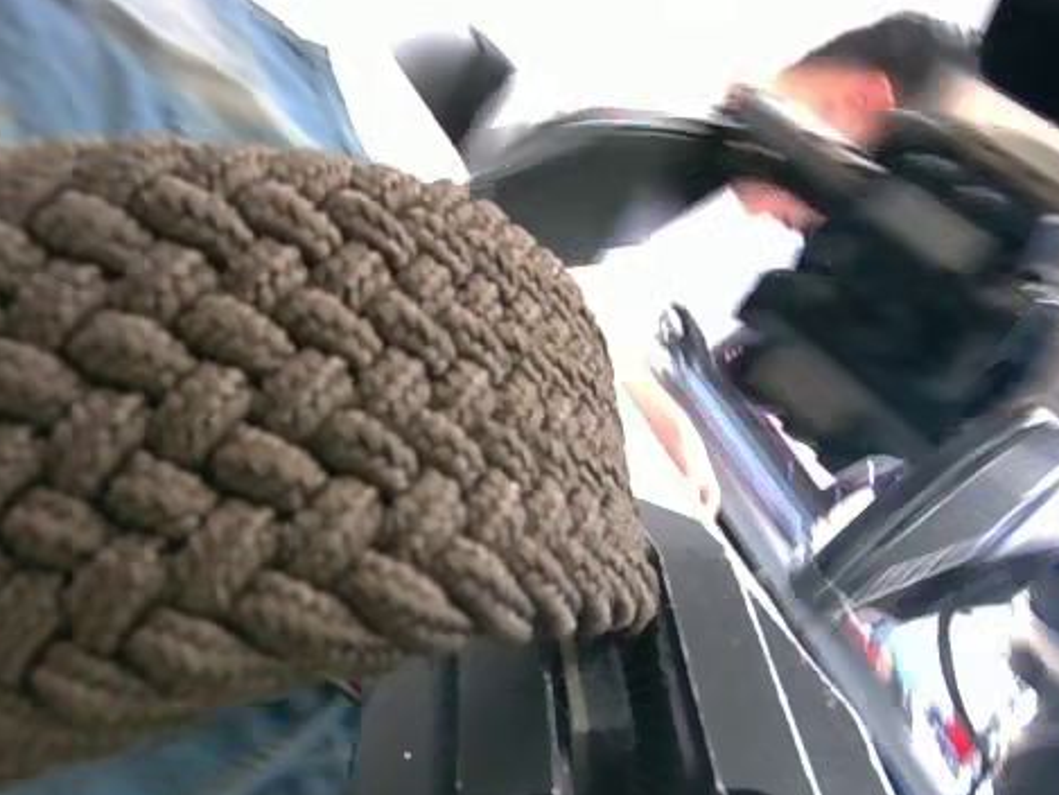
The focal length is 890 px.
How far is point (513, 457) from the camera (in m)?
0.061
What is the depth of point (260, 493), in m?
0.056
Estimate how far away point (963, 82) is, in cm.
15.7
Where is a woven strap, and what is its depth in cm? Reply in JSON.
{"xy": [111, 423], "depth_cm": 5.4}
